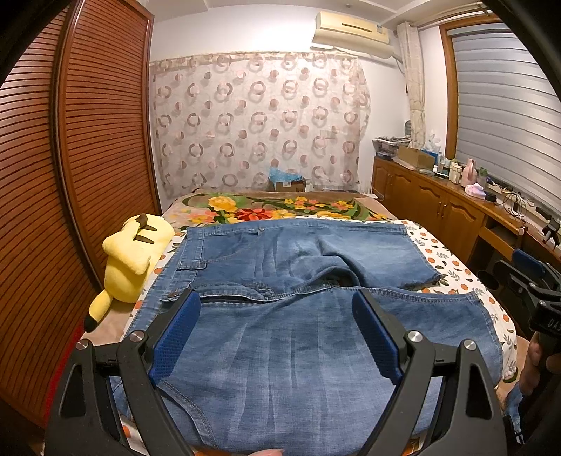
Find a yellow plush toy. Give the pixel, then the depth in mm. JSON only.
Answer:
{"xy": [130, 260], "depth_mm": 528}

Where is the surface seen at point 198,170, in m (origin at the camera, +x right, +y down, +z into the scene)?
(-0.779, -0.665, 2.045)

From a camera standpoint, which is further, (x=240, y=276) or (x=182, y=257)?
(x=182, y=257)

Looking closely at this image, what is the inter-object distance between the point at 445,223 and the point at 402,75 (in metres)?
1.793

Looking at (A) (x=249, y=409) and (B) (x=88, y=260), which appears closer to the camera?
(A) (x=249, y=409)

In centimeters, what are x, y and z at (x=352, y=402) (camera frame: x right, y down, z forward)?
(8.1, 17.3, 16.5)

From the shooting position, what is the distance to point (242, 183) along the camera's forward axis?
7.067 feet

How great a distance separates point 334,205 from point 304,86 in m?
1.303

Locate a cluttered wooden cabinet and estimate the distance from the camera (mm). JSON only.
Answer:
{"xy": [445, 200], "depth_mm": 1176}

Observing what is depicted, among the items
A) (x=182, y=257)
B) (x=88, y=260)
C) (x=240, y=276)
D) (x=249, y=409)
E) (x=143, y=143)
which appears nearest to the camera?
(x=249, y=409)

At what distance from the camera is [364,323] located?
8.9 centimetres

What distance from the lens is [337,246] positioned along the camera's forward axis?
423 millimetres

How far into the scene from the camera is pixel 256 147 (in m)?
2.005

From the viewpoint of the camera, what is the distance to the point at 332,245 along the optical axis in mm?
417

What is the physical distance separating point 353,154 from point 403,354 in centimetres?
231.6

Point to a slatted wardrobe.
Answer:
(70, 175)

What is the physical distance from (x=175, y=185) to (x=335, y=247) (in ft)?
6.990

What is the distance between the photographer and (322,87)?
173.9 cm

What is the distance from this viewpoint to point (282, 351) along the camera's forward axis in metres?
0.227

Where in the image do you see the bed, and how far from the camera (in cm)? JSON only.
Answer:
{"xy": [452, 270], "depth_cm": 35.7}

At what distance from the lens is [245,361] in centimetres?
21.2
